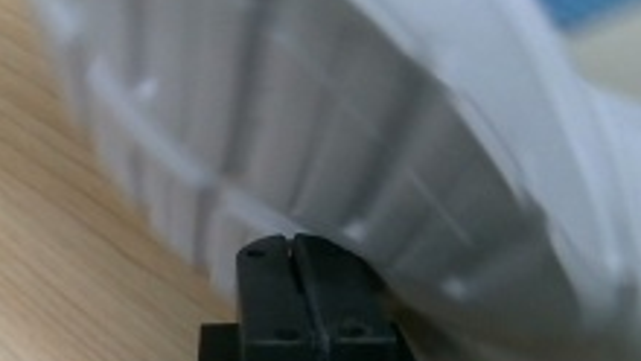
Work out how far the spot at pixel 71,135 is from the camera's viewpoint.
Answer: 150 mm
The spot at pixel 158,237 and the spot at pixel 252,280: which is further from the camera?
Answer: the spot at pixel 158,237
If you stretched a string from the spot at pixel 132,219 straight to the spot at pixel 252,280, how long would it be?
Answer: 65 mm
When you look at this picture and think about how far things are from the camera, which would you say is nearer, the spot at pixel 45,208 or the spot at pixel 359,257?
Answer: the spot at pixel 359,257
